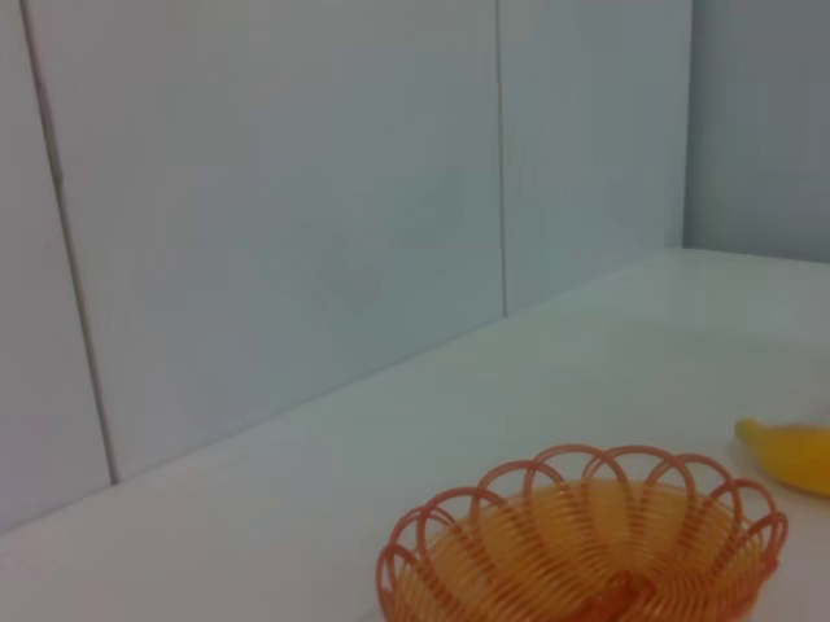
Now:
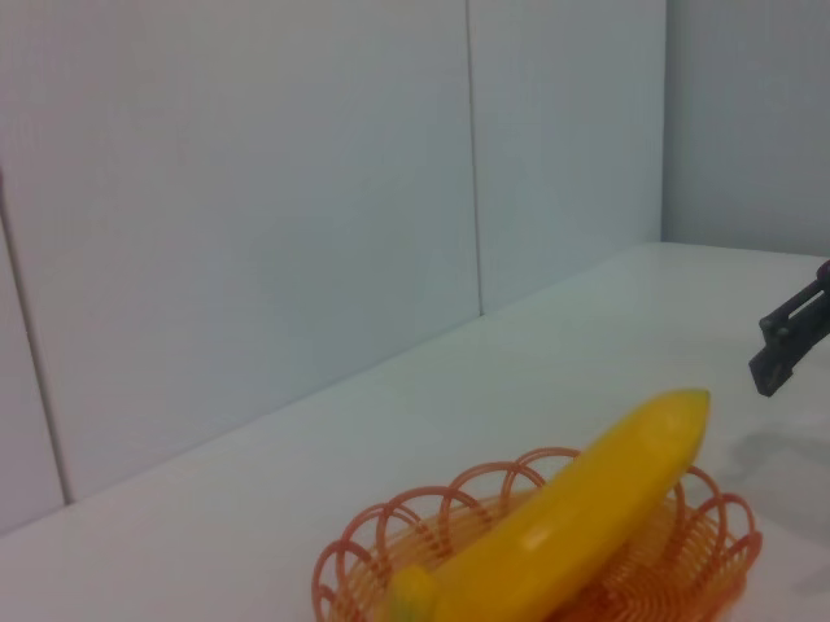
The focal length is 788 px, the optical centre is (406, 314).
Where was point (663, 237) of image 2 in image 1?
[685, 243]
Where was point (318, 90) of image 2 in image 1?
[356, 96]
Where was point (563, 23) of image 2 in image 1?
[592, 33]
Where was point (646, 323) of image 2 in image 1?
[667, 327]
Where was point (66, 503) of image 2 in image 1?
[113, 483]
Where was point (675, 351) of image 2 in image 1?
[694, 355]
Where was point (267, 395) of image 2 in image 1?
[300, 387]
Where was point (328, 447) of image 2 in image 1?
[359, 438]
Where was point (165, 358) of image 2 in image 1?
[207, 349]
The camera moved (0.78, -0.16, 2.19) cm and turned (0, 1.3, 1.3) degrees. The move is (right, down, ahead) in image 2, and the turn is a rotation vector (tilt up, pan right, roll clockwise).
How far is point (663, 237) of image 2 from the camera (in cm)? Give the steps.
In image 1: (685, 243)
Lens distortion: small
With the camera's turn undone = (685, 243) rotated by (0, -1.3, -1.3) degrees = (663, 237)
Shift in x = 663 − 663 = 0 px, too small to triangulate
Estimated depth ≈ 95.1 cm
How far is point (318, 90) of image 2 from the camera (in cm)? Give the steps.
In image 1: (356, 96)
Lens distortion: small
With the camera's turn undone = (356, 96) rotated by (0, -1.3, -1.3) degrees = (333, 97)
Shift in x = 333 − 318 = 15 px
Pixels from centre = 333 − 406 = -73 px
Depth = (focal length × move right − pixels from centre × move ahead) ÷ shift = (788 × 0.78 − (-73) × 2.19) ÷ 15 = (614.64 − (-159.87)) ÷ 15 = 774.51 ÷ 15 = 51.6 cm
